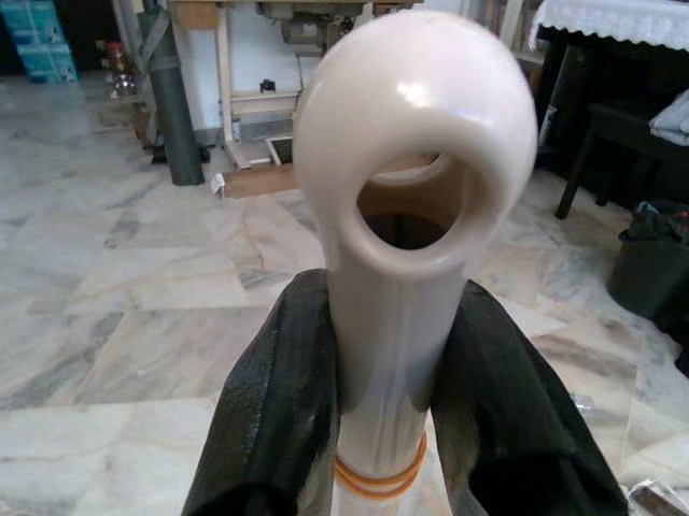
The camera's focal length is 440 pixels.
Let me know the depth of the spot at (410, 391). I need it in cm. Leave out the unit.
7.8

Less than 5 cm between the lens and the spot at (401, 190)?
no

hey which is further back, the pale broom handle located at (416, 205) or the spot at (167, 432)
spot at (167, 432)

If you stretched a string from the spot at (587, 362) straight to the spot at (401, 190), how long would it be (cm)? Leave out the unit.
127.3

